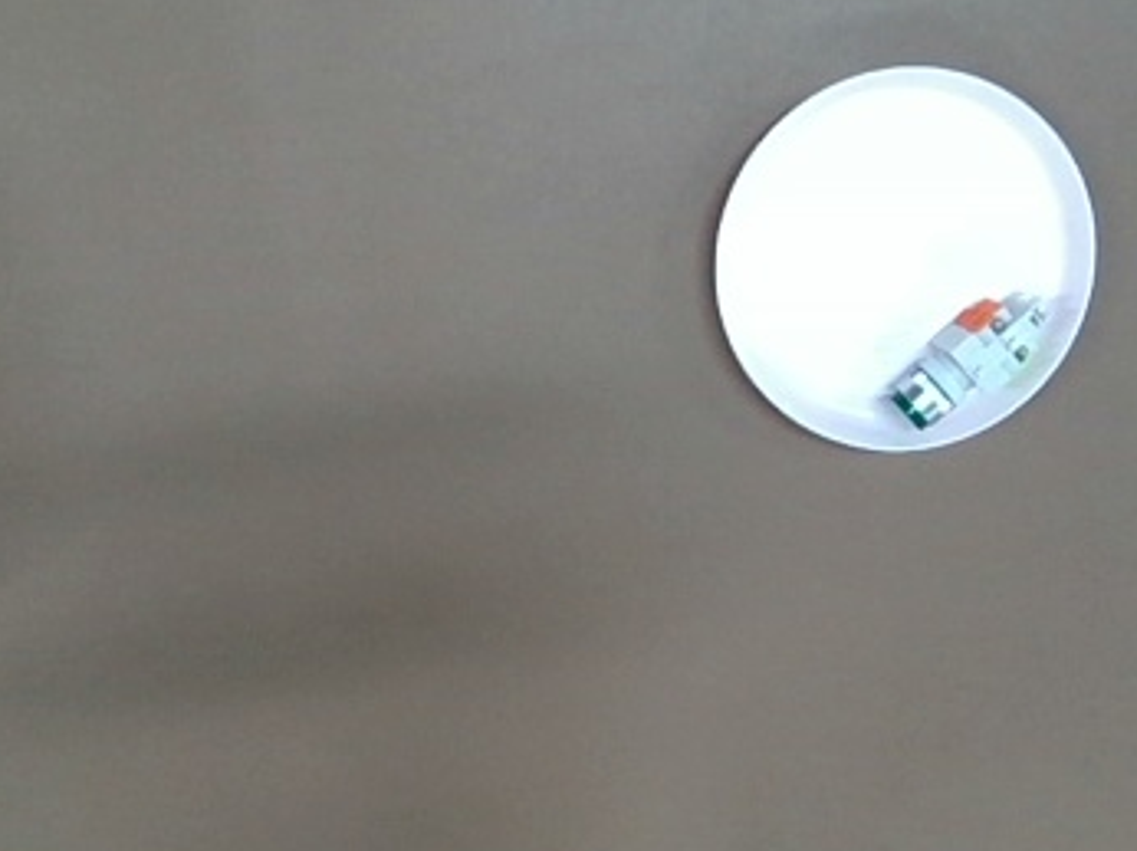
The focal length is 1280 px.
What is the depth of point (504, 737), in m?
0.68
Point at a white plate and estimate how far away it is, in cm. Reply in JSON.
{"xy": [911, 192], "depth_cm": 61.7}
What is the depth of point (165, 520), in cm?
65.2
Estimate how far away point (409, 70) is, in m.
0.61
